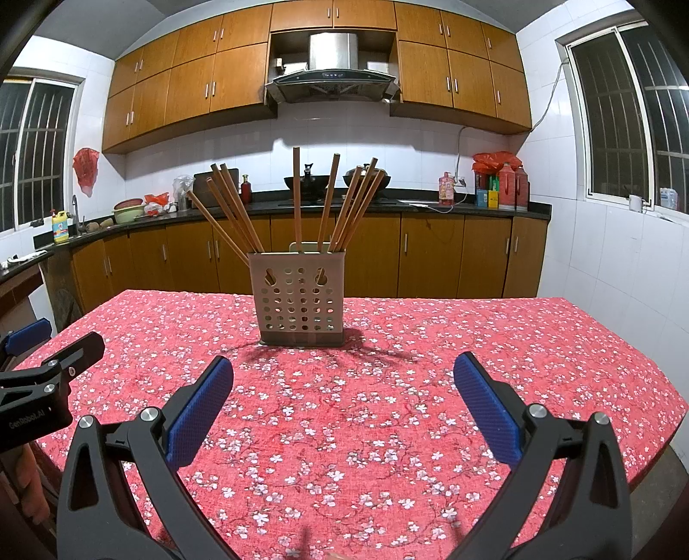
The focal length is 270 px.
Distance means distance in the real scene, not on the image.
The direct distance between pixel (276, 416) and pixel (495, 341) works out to 34.9cm.
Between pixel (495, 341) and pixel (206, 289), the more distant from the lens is pixel (206, 289).
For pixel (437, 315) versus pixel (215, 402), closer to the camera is pixel (215, 402).
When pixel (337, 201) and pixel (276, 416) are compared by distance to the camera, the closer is pixel (276, 416).
